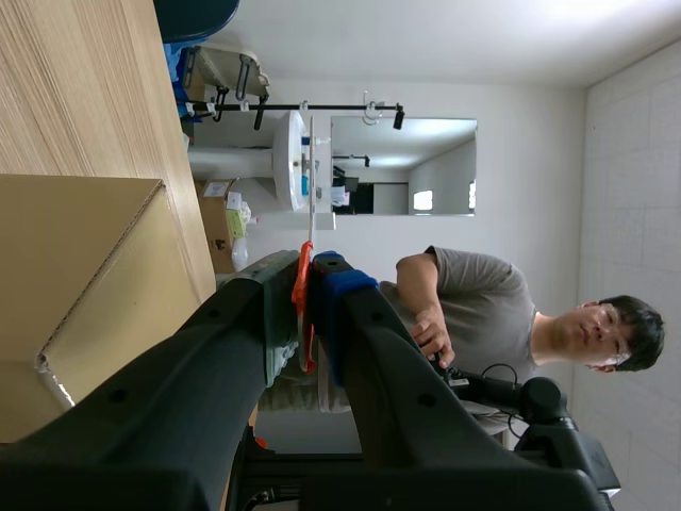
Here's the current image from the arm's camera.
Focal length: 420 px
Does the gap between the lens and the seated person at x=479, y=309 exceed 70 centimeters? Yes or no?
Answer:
yes
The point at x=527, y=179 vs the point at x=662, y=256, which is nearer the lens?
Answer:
the point at x=662, y=256
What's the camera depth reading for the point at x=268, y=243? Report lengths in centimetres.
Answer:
238 centimeters
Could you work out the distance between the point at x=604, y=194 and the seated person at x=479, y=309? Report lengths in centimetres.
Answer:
163 centimeters
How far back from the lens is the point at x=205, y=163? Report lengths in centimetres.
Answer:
220 centimeters
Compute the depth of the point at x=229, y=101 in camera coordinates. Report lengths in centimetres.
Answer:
209 centimeters
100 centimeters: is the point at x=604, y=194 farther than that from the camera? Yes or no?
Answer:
yes
